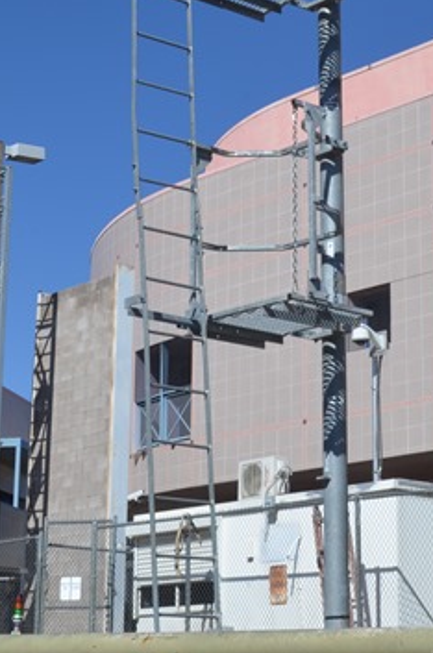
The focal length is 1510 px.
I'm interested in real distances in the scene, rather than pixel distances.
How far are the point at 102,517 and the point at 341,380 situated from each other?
29.8 m

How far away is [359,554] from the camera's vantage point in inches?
855

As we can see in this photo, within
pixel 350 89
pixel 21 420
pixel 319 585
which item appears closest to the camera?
pixel 319 585

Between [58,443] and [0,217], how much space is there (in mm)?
7993

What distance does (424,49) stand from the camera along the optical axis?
44204mm

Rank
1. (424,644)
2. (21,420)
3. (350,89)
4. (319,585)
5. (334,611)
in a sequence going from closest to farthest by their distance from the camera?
(424,644) → (334,611) → (319,585) → (350,89) → (21,420)

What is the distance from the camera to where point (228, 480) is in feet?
150

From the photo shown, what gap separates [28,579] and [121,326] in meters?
7.01

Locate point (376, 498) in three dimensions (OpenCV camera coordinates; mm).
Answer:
(2335, 2507, 22019)

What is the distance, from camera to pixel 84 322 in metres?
40.7

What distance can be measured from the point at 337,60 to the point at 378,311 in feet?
103

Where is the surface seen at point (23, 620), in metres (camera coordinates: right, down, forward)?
(-3.86, 5.88, 30.68)

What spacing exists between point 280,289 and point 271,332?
33.7 m

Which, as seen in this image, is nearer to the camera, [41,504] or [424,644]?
[424,644]

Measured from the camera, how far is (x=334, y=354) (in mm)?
11792

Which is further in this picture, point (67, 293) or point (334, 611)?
point (67, 293)

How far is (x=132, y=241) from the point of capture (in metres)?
51.6

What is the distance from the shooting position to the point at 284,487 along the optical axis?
29831mm

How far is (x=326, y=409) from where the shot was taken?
11.5 m

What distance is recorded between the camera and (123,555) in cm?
2828

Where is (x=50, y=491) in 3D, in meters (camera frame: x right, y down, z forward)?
(-4.59, 4.56, 42.36)

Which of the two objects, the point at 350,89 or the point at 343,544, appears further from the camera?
the point at 350,89

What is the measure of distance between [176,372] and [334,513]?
128 feet
